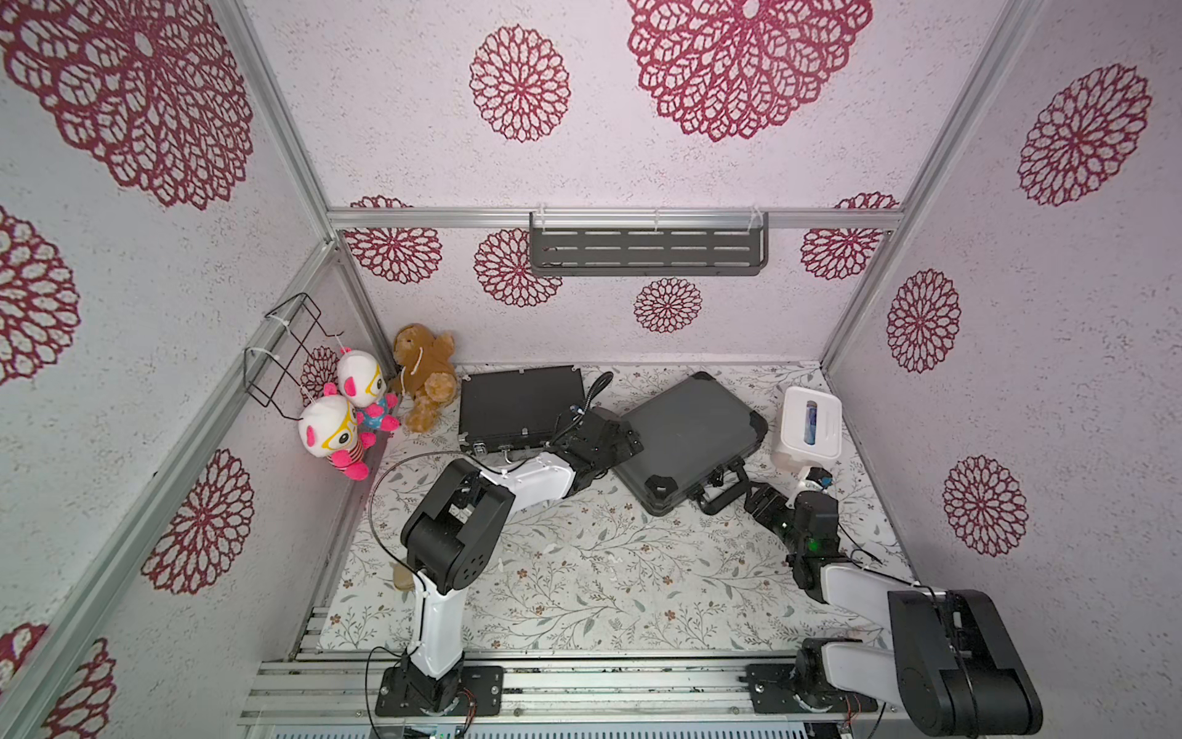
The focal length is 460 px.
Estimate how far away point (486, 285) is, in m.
1.095
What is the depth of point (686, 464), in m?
0.939
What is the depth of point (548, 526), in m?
0.948
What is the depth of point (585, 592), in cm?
86.4
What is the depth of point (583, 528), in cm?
94.7
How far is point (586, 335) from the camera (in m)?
1.221
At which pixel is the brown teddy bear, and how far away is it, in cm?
(427, 379), 100.4 cm
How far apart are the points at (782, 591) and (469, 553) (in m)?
0.638
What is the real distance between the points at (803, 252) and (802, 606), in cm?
74.9
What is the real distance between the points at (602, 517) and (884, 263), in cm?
83.6
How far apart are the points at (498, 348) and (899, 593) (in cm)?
102.0
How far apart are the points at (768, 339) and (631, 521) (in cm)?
64.6
